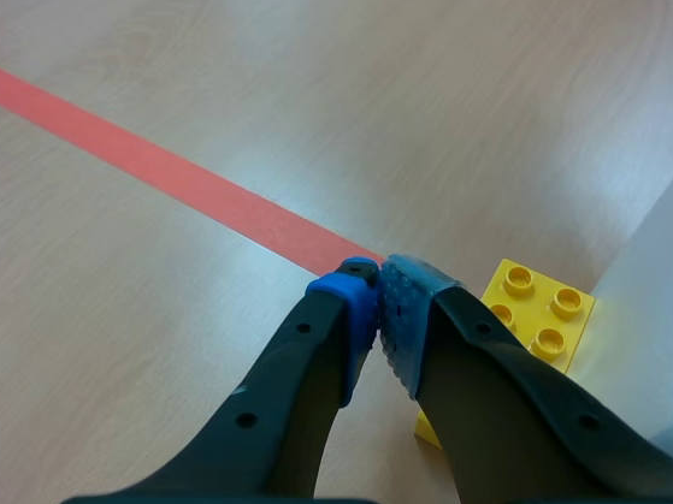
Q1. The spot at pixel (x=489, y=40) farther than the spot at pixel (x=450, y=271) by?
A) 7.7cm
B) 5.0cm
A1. A)

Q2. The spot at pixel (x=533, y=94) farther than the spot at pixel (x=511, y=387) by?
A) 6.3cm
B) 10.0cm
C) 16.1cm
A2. C)

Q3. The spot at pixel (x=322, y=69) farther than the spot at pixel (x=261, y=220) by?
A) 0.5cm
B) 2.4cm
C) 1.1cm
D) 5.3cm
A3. D)

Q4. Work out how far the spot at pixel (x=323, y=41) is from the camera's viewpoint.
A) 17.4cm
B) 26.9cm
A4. B)

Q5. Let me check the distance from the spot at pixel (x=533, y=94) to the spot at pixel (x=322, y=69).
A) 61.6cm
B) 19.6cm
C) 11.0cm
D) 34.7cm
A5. C)

